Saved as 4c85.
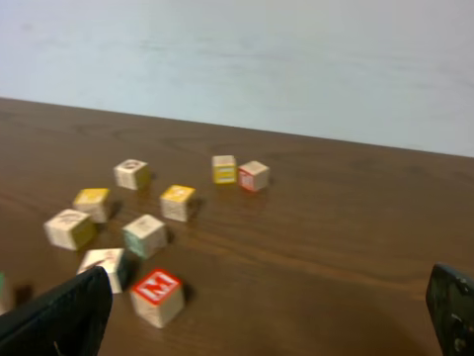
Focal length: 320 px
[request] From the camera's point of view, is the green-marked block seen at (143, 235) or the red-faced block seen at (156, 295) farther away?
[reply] the green-marked block
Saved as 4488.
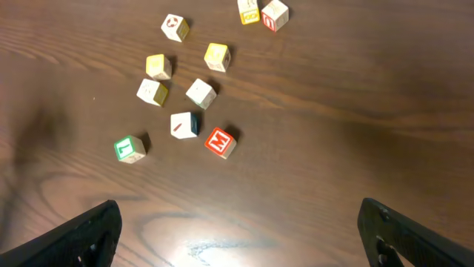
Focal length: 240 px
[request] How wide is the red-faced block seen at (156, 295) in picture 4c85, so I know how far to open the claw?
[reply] 0.045 m
